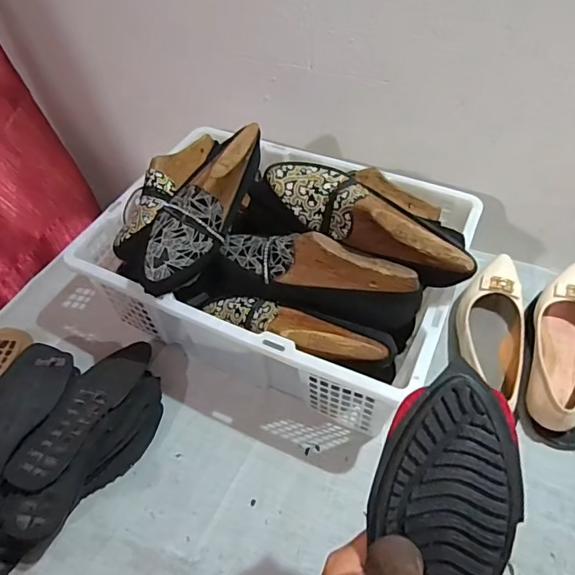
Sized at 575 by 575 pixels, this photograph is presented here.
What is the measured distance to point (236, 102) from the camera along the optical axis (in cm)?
81.7

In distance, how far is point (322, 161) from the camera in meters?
0.76

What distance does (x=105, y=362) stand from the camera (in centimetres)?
67.3

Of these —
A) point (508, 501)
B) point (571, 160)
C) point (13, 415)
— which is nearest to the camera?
point (508, 501)

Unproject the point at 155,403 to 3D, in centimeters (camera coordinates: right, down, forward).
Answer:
(-17.5, 15.1, 64.6)

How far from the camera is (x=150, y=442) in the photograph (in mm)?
631

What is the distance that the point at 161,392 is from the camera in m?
0.67

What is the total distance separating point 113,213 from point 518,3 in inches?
23.03

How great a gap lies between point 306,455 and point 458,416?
351mm

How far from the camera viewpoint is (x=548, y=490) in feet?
1.98

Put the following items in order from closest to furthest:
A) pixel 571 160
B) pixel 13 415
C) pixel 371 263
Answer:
pixel 371 263
pixel 13 415
pixel 571 160

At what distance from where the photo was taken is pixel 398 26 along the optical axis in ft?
2.13

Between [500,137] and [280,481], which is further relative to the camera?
[500,137]

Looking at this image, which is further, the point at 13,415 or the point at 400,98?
the point at 400,98

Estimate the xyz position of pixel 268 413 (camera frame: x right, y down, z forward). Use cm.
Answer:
(-2.8, 16.7, 66.6)

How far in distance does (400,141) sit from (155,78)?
446 millimetres

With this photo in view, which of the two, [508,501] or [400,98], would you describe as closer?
[508,501]

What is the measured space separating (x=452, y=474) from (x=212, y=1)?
28.42 inches

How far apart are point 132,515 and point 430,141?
0.65 m

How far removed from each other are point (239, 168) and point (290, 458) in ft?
1.21

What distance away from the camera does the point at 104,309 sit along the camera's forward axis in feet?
2.60

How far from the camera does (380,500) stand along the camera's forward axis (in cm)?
31.0

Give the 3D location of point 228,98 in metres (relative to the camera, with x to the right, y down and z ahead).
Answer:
(-0.103, -0.324, 0.819)
